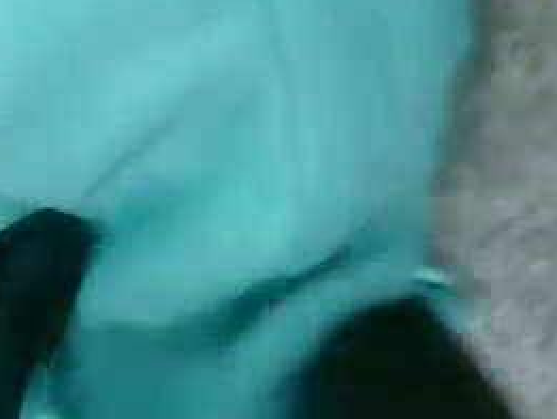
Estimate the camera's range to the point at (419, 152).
11.1 centimeters.

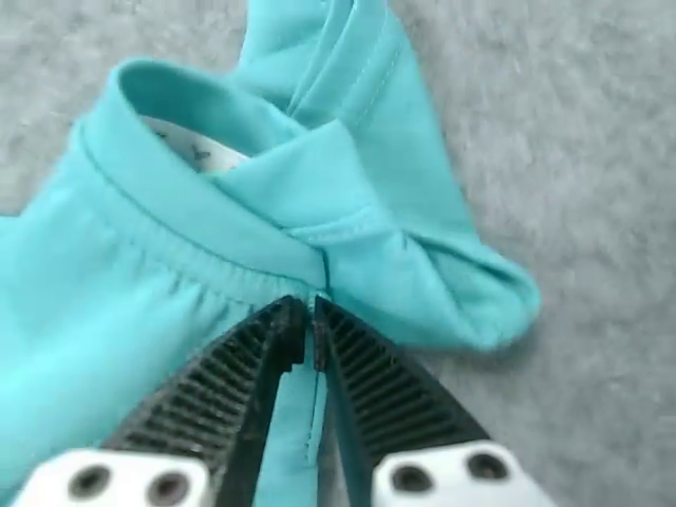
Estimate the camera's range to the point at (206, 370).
10.0 centimeters.

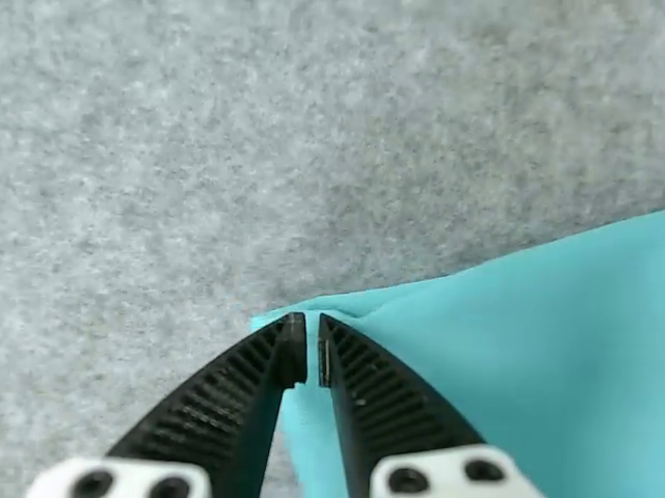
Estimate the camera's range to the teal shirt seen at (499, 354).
13.8 centimeters.

